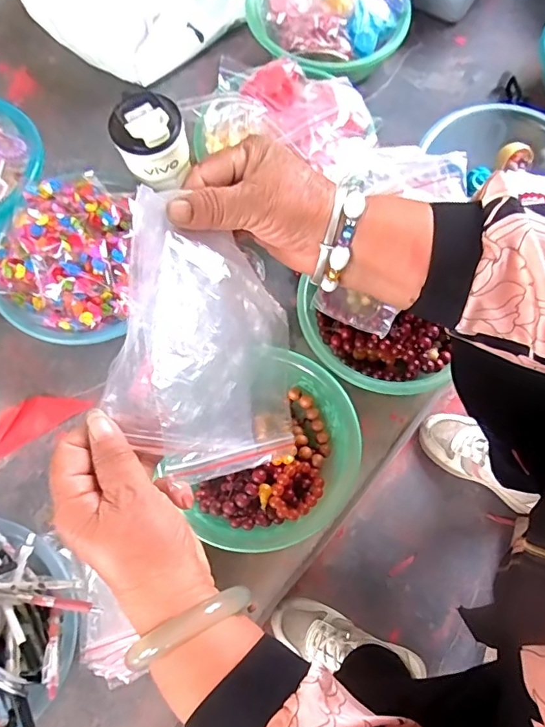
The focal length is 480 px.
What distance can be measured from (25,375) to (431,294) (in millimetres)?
560

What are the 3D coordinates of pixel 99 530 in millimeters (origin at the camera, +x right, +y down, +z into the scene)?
(-88, 90, 242)

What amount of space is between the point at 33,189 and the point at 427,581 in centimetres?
76.3

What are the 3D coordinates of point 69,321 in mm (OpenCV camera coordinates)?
(-236, -35, 618)

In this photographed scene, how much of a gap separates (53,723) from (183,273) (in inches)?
20.56

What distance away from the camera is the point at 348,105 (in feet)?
2.268

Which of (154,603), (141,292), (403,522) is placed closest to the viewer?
(154,603)

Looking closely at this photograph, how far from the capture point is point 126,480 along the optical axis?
25.7cm

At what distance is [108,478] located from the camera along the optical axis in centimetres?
26.0

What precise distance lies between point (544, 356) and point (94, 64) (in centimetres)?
88.0

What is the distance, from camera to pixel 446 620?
654mm

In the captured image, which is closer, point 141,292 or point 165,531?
point 165,531

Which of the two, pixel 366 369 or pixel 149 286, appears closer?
pixel 149 286

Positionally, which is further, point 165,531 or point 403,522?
point 403,522

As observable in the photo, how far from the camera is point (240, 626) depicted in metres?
0.243

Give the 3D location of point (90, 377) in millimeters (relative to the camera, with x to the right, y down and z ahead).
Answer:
(-236, 33, 669)

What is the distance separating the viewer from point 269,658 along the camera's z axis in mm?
248

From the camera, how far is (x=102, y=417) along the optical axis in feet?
0.922

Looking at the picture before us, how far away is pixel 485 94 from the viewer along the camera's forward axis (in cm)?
85.4

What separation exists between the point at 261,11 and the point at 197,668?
0.912 m

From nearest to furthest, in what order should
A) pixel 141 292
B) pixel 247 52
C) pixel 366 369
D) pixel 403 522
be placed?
pixel 141 292
pixel 366 369
pixel 403 522
pixel 247 52

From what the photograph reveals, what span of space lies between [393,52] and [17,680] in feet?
3.207

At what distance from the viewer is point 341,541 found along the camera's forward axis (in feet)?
2.391
